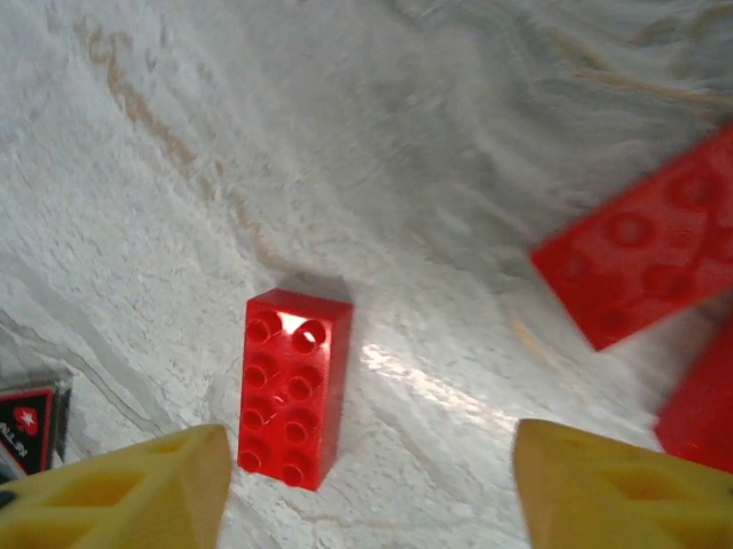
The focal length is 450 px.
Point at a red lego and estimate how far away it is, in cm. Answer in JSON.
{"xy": [296, 332], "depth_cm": 14.4}
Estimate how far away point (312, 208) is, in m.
0.15
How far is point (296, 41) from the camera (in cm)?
14.6
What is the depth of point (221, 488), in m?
0.09
